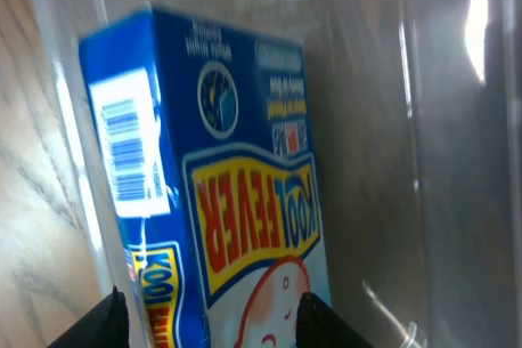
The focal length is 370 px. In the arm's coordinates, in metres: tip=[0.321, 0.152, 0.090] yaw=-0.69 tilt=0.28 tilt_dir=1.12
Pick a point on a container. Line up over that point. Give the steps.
Container: at (441, 61)
Where the gripper would land: (212, 316)
Offset right in the image: about 0.101 m
Offset up in the image: about 0.081 m
Image right, in the arm's axes = (cos(yaw), sin(yaw)) = (cos(-0.69), sin(-0.69)) = (0.771, -0.637)
Image up, in the arm's axes = (-sin(yaw), cos(yaw)) = (0.637, 0.771)
Move = offset right * image right + offset up * image up = 0.101 * (0.771, -0.637) + 0.081 * (0.637, 0.771) = (0.129, -0.002) m
New position = tip + move = (0.321, 0.152) + (0.129, -0.002) = (0.450, 0.150) m
Length of the move = sqrt(0.129^2 + (-0.002)^2) = 0.129 m
Lined up before the move (within 0.02 m)? 0.129 >= 0.02, so no
